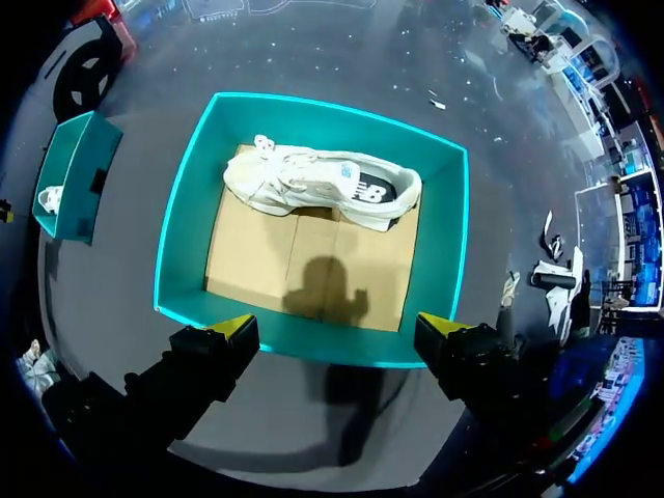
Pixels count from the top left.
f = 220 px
Operator: The surface at (394, 286) is how far from the camera?
Robot: It's roughly 363mm from the lens.
Operator: The surface at (482, 312) is how far from the camera?
Robot: It's roughly 393mm from the lens.
Operator: The surface at (264, 294) is how far from the camera?
Robot: It's roughly 337mm from the lens.
Operator: The surface at (455, 86) is how far from the camera?
Robot: It's roughly 447mm from the lens.
Operator: The surface at (486, 314) is how far from the camera?
Robot: It's roughly 394mm from the lens.
